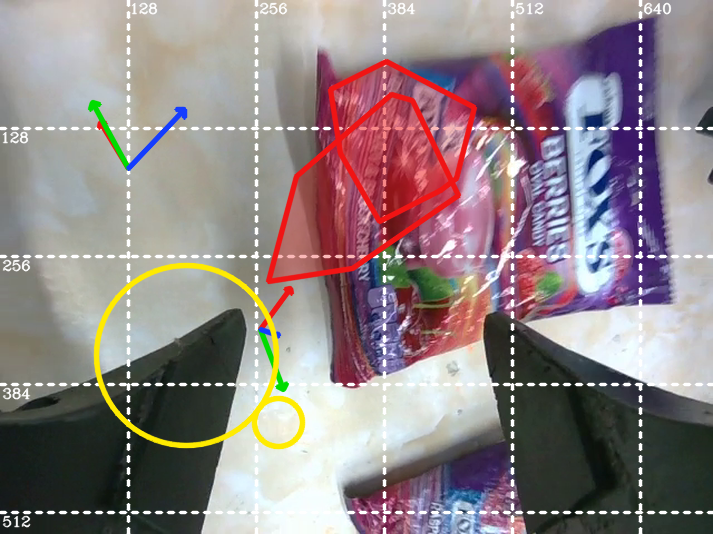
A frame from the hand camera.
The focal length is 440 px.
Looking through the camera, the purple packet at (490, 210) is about 7 inches away.
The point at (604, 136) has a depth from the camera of 8 inches.
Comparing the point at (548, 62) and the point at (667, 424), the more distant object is the point at (548, 62).
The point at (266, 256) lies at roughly 7 inches from the camera.
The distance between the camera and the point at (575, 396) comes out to 3 inches.
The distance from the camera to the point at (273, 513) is 8 inches.
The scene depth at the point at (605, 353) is 10 inches.
